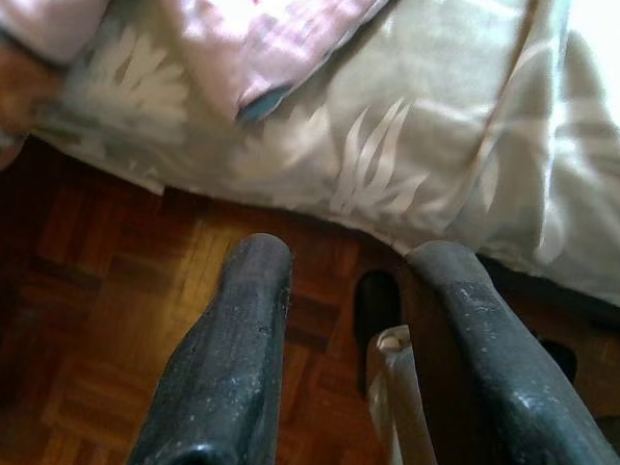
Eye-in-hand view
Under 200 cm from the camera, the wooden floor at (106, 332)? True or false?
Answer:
True
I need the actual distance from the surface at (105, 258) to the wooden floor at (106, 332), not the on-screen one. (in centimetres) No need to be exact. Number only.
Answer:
12
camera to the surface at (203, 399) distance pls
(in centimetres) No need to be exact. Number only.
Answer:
5
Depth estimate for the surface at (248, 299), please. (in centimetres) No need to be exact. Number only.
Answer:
7
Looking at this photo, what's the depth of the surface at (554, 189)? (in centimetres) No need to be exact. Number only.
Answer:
24
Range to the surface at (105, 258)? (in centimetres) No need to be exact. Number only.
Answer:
70
